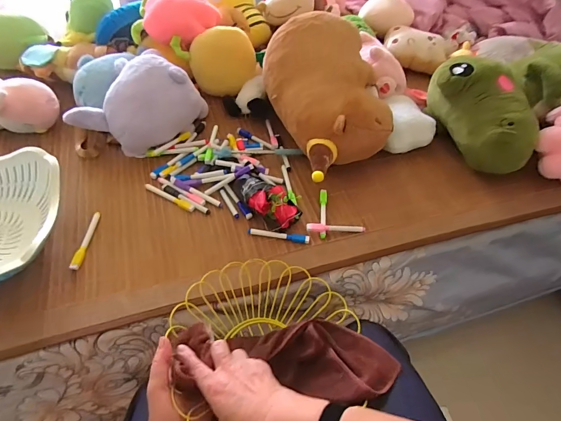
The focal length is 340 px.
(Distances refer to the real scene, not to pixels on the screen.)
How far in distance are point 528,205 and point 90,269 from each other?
32.13 inches

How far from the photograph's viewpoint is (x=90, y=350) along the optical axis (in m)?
0.52

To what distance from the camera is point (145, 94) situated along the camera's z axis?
2.218 ft

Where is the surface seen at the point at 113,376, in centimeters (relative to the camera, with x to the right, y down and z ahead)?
(-26.5, 26.4, 54.7)

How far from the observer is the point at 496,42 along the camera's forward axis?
1026mm

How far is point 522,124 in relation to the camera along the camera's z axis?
69.8 centimetres

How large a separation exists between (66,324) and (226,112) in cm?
57.0

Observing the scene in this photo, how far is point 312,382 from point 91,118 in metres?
0.62

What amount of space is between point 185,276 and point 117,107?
364mm

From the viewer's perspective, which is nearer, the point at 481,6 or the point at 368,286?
the point at 368,286

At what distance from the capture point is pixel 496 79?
73.2 cm

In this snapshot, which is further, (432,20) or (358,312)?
(432,20)

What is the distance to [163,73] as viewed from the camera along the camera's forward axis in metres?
0.69

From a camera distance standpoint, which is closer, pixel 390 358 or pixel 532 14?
pixel 390 358

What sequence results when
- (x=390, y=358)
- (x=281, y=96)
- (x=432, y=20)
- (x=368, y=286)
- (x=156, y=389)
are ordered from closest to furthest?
(x=156, y=389) < (x=390, y=358) < (x=368, y=286) < (x=281, y=96) < (x=432, y=20)

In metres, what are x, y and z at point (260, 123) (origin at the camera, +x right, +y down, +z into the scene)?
(-0.048, -0.209, 0.828)

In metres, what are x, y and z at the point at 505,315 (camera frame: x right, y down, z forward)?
(0.863, 0.404, 1.325)

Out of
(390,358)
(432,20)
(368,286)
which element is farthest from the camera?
(432,20)

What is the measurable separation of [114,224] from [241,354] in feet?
1.12

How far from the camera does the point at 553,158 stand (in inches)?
29.46

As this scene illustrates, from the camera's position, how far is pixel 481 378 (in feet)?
4.75

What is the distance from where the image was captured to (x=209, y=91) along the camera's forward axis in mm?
867

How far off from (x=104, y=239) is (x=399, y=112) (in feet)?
2.20
